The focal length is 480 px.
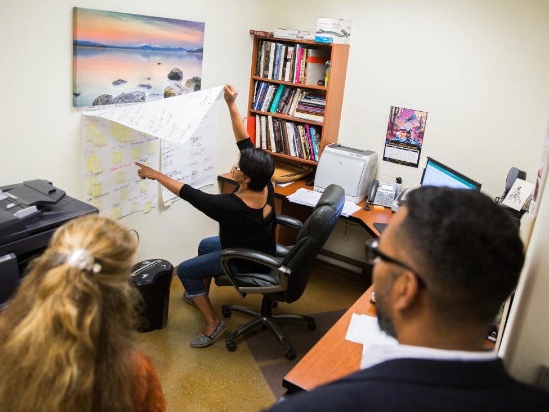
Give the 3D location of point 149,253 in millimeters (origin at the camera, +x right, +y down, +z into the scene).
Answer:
(-840, 318, 3246)

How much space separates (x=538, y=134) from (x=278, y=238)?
196 centimetres

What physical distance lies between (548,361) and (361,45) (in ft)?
9.51

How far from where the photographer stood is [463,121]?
3.27 metres

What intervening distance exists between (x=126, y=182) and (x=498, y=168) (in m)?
2.44

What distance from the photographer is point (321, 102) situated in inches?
140

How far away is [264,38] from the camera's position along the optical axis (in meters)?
3.67

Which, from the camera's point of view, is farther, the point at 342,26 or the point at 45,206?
the point at 342,26

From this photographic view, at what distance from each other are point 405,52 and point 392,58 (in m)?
0.10

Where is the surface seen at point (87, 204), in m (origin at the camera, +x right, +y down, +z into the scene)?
(-0.86, -0.01, 2.22)

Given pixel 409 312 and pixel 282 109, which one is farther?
pixel 282 109

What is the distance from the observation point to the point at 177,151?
3.17 m

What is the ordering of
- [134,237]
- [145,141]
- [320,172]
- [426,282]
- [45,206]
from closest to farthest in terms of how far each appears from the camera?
[426,282], [134,237], [45,206], [145,141], [320,172]

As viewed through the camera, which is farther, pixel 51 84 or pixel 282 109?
pixel 282 109

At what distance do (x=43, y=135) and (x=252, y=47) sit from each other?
6.07 feet

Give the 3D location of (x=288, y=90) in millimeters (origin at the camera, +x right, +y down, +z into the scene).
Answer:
(112, -891, 3694)

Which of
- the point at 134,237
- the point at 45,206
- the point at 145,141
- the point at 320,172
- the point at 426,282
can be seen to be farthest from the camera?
the point at 320,172

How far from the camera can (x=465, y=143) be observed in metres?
3.29

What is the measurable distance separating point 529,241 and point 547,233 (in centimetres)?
25

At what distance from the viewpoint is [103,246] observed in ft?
3.59

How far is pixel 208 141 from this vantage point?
3446 mm

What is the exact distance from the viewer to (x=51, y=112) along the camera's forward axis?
237 centimetres

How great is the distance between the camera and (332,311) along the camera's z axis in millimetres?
3379
